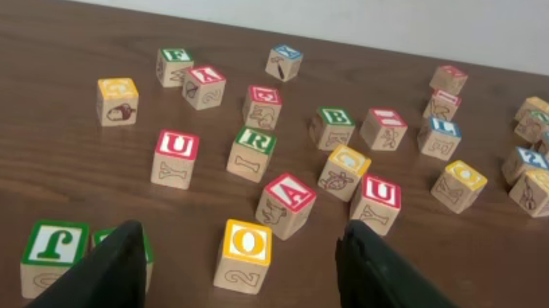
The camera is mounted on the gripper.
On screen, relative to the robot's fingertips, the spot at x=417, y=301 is lower.
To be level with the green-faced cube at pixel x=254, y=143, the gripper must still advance 22.8 centimetres.
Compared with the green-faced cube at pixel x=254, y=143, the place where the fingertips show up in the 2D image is lower.
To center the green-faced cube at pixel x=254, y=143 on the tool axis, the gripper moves 1.4 centimetres to the right and 12.2 centimetres down.
